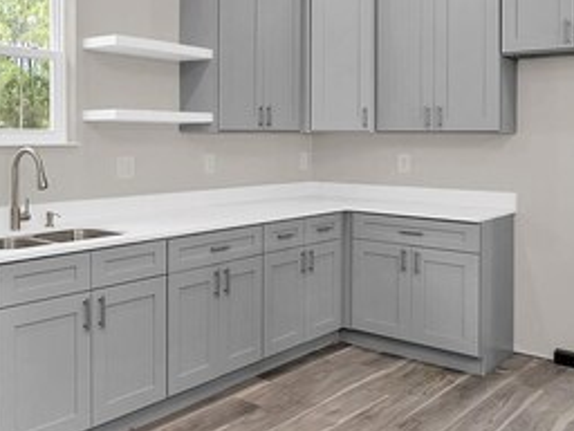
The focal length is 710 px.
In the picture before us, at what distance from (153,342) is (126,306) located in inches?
9.9

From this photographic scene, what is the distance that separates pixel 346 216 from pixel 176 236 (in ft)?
5.19

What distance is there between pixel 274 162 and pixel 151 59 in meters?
1.43

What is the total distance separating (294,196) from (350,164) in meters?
0.47

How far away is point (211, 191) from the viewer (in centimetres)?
453

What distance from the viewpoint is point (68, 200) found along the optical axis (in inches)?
138

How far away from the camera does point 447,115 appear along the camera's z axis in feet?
15.2

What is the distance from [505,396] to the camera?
13.4 ft

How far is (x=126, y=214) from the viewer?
3.84m

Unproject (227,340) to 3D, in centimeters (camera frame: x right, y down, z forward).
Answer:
(-32, 62, 373)

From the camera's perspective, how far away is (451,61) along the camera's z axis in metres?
4.58

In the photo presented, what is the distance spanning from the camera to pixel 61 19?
11.3 ft

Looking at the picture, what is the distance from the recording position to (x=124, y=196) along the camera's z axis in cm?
385

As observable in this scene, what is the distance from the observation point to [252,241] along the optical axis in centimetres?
386

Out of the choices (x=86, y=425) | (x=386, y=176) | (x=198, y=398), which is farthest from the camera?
(x=386, y=176)

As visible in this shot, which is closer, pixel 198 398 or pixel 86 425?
pixel 86 425

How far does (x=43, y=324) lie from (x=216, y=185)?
202 centimetres

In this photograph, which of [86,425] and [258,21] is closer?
[86,425]

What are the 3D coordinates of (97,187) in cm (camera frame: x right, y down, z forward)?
(-100, -14, 367)

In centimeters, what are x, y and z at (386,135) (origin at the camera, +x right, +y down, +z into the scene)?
(66, -57, 518)

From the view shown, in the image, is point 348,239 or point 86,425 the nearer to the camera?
point 86,425

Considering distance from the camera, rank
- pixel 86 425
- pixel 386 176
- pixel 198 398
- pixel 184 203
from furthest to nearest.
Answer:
pixel 386 176, pixel 184 203, pixel 198 398, pixel 86 425

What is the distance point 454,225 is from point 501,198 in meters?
0.65
